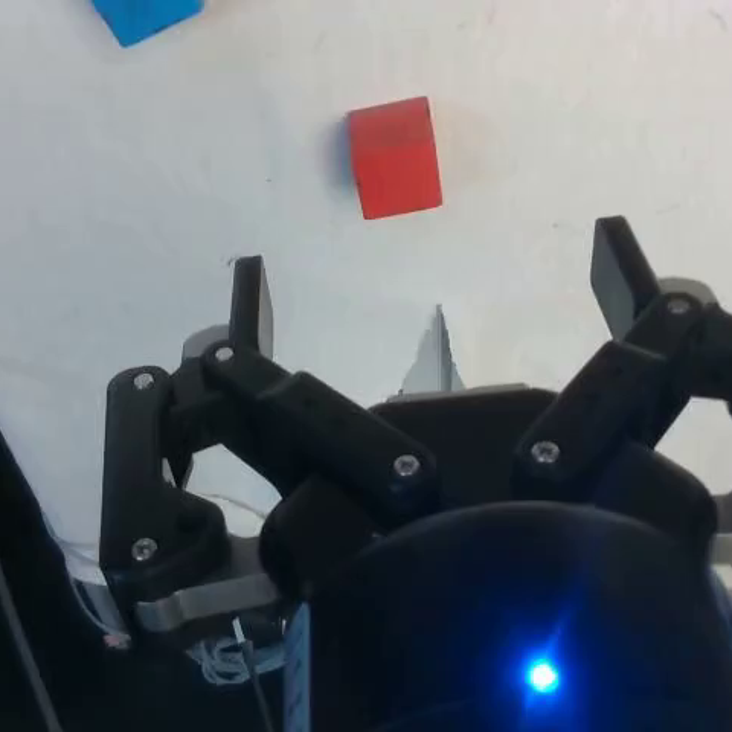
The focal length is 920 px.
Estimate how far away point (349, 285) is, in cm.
67.8
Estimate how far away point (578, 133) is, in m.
0.585
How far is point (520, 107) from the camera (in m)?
0.571
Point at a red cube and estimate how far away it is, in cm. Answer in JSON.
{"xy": [397, 157], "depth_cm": 53.9}
